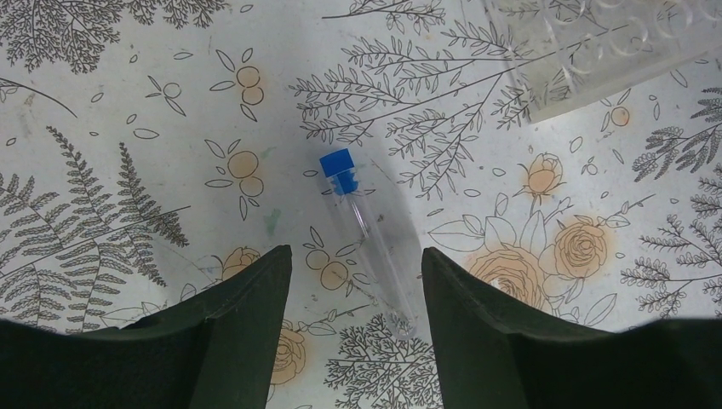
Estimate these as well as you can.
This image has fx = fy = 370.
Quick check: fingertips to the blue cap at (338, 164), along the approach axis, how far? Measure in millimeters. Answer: 27
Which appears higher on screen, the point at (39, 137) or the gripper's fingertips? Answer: the point at (39, 137)
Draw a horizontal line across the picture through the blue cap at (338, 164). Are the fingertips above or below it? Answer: below
